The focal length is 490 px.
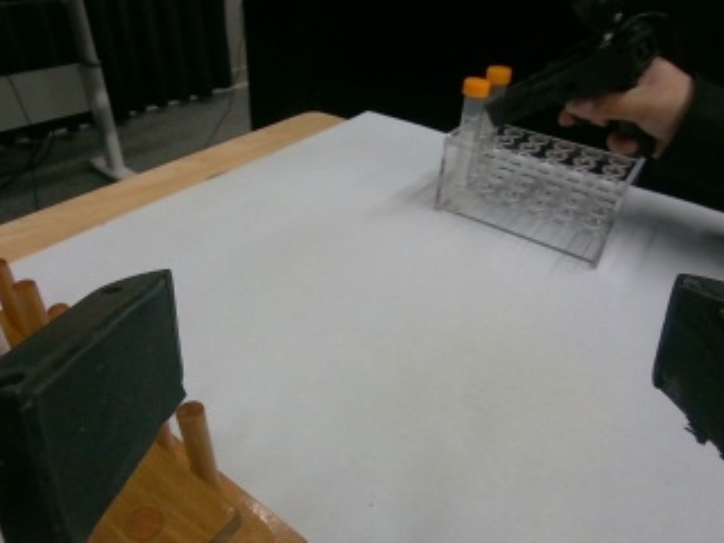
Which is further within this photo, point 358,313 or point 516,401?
point 358,313

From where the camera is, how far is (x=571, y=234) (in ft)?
1.437

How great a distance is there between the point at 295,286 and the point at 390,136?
32.3cm

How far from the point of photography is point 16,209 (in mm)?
1572

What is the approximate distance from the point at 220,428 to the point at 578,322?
0.249 m

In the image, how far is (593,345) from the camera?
1.079ft

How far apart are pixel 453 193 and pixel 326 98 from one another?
3.799 ft

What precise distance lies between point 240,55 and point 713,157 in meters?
2.673

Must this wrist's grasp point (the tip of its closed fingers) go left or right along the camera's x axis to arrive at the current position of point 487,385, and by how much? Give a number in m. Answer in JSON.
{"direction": "right", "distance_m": 0.063}

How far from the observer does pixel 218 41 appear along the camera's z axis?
243.5cm

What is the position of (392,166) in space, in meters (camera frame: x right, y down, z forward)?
(0.034, -0.117, 0.543)

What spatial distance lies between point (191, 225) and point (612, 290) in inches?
13.68

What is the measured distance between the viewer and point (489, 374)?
11.86 inches

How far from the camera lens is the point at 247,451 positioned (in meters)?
0.249

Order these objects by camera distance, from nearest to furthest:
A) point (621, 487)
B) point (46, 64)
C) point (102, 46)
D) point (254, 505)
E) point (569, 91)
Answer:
point (254, 505) < point (621, 487) < point (569, 91) < point (46, 64) < point (102, 46)

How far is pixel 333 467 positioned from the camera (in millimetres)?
244

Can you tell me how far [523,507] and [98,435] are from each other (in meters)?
0.221

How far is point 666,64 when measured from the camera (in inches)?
15.17

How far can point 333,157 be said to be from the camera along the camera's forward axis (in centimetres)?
55.2

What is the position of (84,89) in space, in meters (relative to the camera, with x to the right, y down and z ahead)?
(-0.887, -0.583, 1.571)

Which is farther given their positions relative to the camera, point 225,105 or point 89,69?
point 225,105

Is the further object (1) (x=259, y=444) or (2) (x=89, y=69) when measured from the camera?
(2) (x=89, y=69)

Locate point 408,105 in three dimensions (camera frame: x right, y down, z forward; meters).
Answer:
(0.119, -0.423, 1.246)

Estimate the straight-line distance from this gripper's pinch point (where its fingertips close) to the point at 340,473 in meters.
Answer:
0.161

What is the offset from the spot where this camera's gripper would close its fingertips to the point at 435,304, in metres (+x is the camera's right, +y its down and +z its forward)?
(0.041, 0.017, 0.242)

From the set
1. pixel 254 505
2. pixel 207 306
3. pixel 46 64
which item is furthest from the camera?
pixel 46 64

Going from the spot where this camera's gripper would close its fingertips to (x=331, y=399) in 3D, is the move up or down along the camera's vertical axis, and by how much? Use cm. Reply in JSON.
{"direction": "down", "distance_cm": 6.6}
